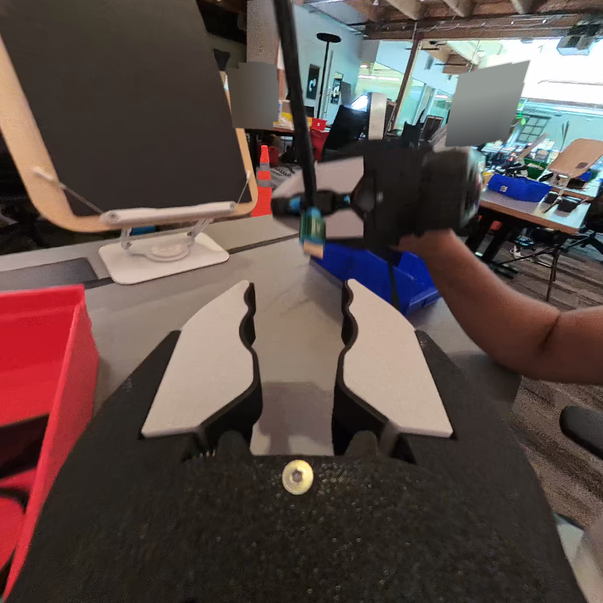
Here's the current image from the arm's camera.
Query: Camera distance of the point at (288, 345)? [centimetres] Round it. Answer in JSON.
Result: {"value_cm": 40}
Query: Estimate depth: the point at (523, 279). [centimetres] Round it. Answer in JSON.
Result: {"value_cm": 239}
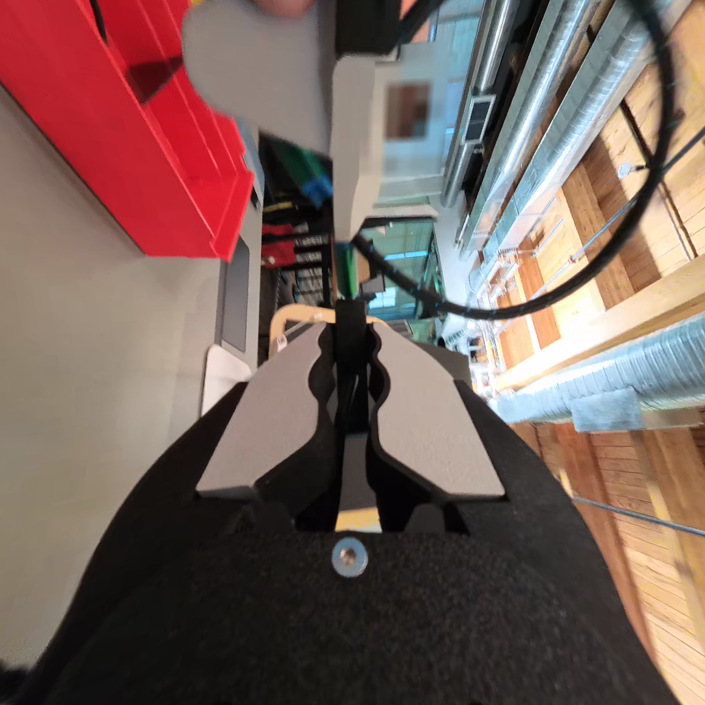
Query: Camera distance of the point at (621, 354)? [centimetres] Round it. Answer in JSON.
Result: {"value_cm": 203}
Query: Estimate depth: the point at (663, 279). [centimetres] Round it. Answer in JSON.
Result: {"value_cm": 198}
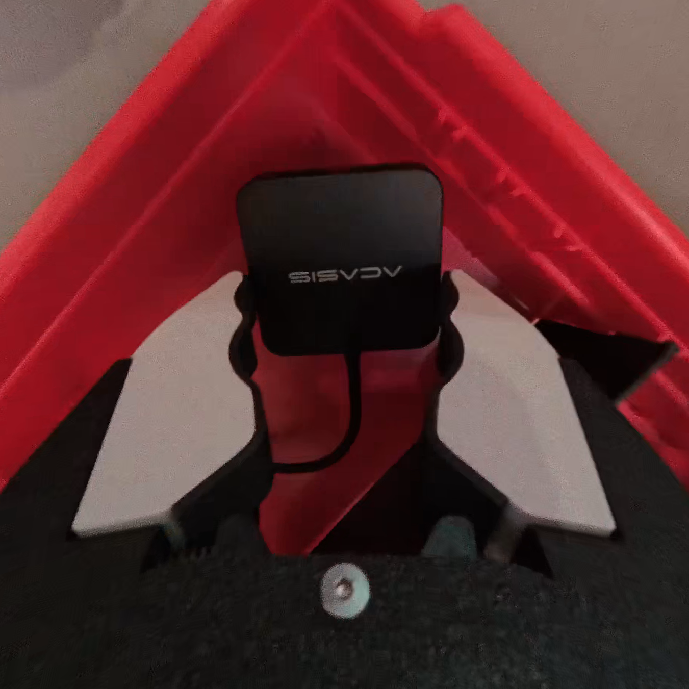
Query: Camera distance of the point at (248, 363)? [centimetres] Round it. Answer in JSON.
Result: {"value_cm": 11}
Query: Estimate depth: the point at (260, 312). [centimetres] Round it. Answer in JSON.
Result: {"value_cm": 13}
